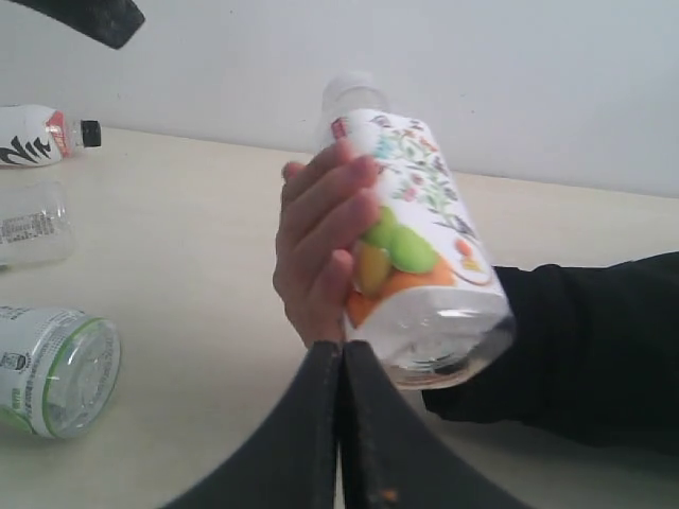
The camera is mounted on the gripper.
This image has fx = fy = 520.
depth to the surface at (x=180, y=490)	29.0 centimeters
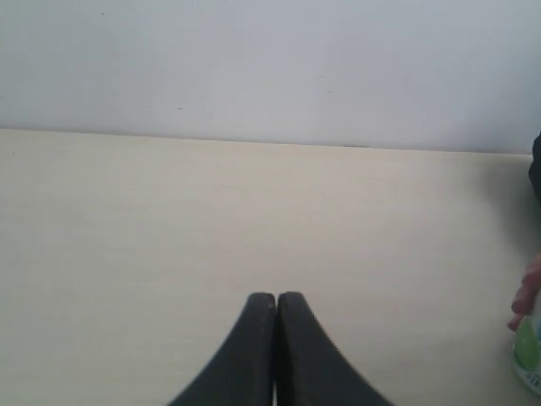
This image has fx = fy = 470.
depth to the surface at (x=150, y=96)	68.2 centimeters
